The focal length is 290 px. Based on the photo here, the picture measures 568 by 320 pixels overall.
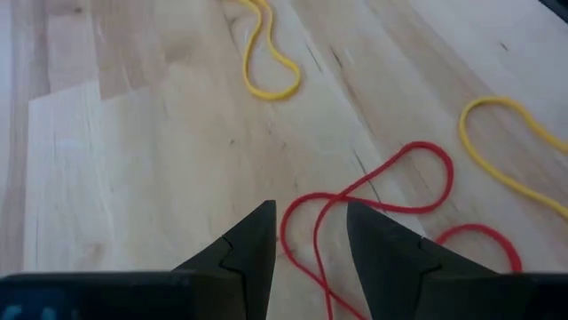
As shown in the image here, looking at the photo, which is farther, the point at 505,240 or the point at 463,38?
the point at 463,38

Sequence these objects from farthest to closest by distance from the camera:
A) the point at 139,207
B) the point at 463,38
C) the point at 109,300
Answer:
the point at 463,38
the point at 139,207
the point at 109,300

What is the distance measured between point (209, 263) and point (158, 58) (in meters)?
0.163

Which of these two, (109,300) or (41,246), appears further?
(41,246)

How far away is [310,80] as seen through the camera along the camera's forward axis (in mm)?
165

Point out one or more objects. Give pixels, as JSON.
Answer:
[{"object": "red rubber band", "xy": [390, 190]}]

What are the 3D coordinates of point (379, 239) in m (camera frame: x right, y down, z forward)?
(0.025, 0.021, 0.077)

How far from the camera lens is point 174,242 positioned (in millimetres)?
131

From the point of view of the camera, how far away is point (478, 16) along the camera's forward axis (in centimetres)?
17.6

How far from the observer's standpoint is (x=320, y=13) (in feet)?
0.615

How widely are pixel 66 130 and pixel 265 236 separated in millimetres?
154

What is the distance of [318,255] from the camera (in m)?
0.122

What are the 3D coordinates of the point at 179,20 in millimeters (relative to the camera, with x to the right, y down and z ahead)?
(-73, -97, 196)

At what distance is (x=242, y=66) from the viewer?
17.3 centimetres

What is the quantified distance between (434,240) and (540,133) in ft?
0.260

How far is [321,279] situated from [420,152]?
7.7cm

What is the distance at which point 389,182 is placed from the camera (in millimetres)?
135

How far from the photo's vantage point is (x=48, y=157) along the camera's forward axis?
15.7 centimetres
